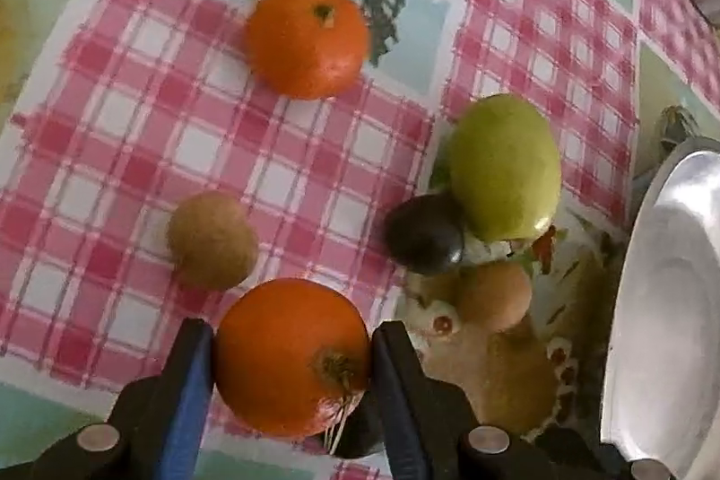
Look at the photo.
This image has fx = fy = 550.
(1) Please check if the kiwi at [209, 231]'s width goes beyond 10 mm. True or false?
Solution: True
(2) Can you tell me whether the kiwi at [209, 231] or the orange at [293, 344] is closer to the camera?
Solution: That's the orange.
